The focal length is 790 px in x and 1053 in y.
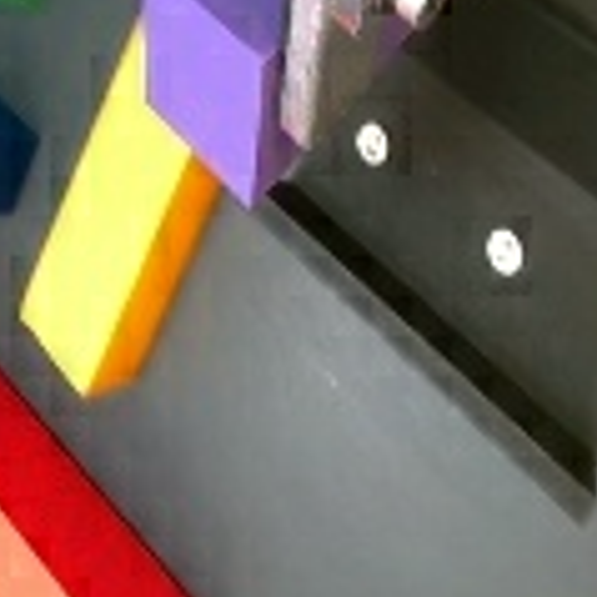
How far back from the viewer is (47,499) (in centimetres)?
30.3

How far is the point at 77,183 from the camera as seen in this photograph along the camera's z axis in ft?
0.931

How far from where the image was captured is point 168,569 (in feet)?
1.054

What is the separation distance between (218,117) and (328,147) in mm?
140

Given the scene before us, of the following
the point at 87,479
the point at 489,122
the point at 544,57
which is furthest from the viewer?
the point at 87,479

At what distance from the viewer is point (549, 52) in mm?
236

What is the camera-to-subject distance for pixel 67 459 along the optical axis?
329 mm

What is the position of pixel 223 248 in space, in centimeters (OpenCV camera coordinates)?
(-3.0, -1.5, 30.7)

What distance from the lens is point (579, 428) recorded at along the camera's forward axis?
0.865 ft

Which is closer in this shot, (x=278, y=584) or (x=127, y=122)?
(x=127, y=122)

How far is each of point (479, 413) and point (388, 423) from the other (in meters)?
0.061

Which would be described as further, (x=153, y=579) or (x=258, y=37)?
(x=153, y=579)

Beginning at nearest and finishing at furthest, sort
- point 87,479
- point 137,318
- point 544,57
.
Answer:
point 544,57 → point 137,318 → point 87,479

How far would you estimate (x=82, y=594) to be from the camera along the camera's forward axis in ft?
0.920

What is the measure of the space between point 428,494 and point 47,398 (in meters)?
0.162

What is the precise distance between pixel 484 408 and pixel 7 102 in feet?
0.746

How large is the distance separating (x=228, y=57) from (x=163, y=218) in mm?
140

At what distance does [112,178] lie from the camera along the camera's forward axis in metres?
0.279

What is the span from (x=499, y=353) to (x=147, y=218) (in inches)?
4.85

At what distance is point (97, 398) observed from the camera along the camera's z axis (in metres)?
0.329

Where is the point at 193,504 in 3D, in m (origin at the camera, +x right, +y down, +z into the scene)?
(-0.042, 0.061, 0.317)

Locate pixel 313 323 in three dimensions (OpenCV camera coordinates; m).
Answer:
(0.005, 0.007, 0.297)

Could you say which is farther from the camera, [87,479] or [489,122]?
[87,479]
